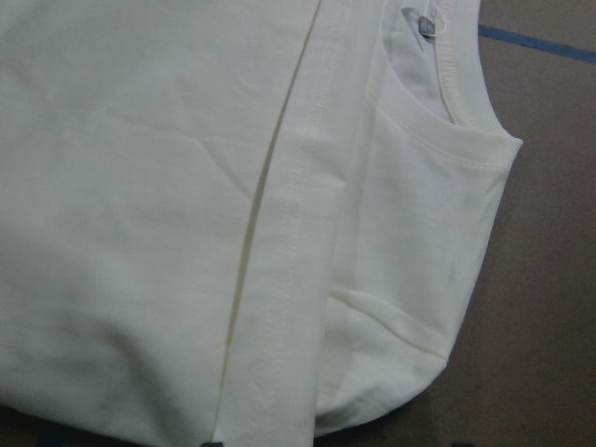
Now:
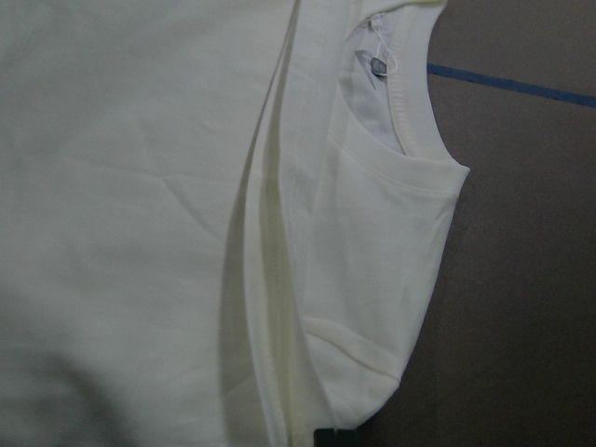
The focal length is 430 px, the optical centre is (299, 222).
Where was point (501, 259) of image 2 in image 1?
[552, 238]
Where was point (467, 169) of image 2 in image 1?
[520, 141]
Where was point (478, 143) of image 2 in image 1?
[531, 114]
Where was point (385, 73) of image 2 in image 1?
[433, 33]
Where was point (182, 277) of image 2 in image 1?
[221, 244]
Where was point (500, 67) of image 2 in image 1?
[557, 31]
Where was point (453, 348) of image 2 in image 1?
[499, 329]
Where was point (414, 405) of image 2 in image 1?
[458, 385]
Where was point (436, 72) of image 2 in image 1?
[487, 34]
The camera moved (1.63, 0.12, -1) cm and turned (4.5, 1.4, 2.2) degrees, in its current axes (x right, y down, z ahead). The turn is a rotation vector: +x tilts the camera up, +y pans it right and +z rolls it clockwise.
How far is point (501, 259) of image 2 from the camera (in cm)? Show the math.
Match in image 1: (552, 238)
Lens distortion: small
With the camera's turn undone = (552, 238) rotated by (-4.5, -1.4, -2.2) degrees = (540, 262)
Disparity in x = 540 - 501 = 39 px
Pixels from centre = 540 - 299 = 241 px
Depth = (focal length × move right - pixels from centre × move ahead) / disparity = (430 × 1.63 - 241 × (-1)) / 39 = (700.9 - (-241)) / 39 = 941.9 / 39 = 24.2 cm
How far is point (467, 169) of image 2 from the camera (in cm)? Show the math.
Match in image 1: (520, 141)
Lens distortion: small
With the camera's turn undone = (520, 141) rotated by (-4.5, -1.4, -2.2) degrees = (502, 168)
Disparity in x = 502 - 467 = 35 px
Pixels from centre = 502 - 299 = 203 px
Depth = (focal length × move right - pixels from centre × move ahead) / disparity = (430 × 1.63 - 203 × (-1)) / 35 = (700.9 - (-203)) / 35 = 903.9 / 35 = 25.8 cm
